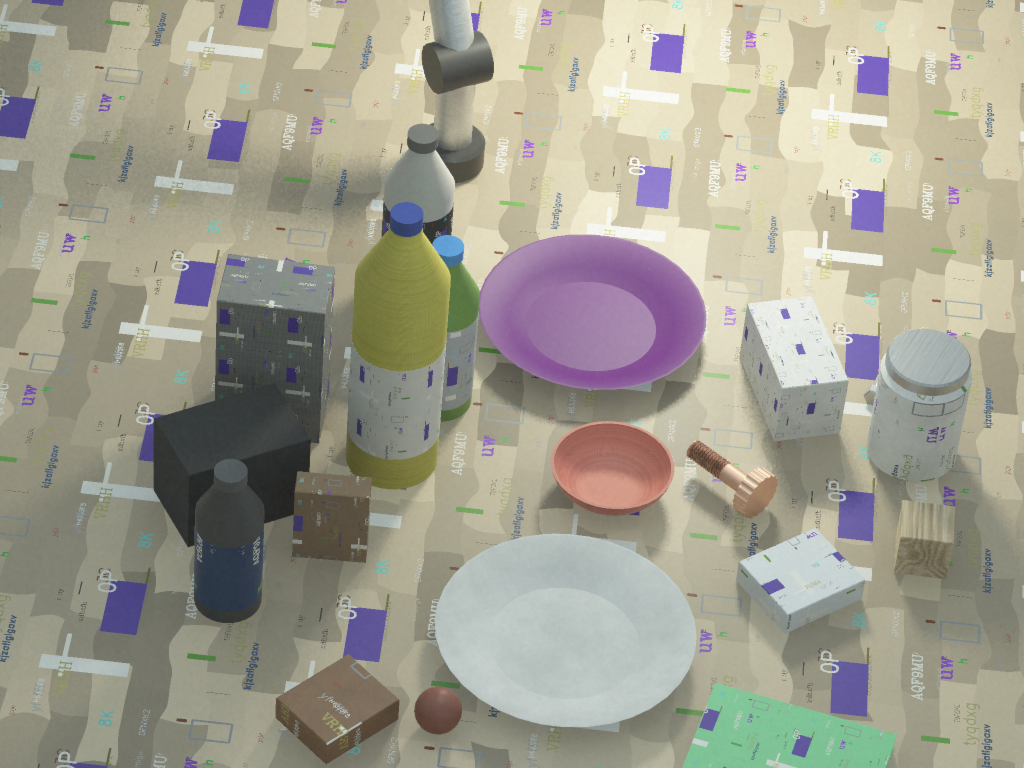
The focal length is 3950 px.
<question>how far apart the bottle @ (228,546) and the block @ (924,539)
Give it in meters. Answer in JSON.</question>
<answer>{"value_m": 0.65}</answer>
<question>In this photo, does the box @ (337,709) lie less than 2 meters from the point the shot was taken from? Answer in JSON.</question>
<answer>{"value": false}</answer>
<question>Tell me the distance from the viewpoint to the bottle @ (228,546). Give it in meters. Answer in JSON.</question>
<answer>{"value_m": 3.55}</answer>
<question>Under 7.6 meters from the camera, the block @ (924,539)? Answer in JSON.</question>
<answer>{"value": true}</answer>
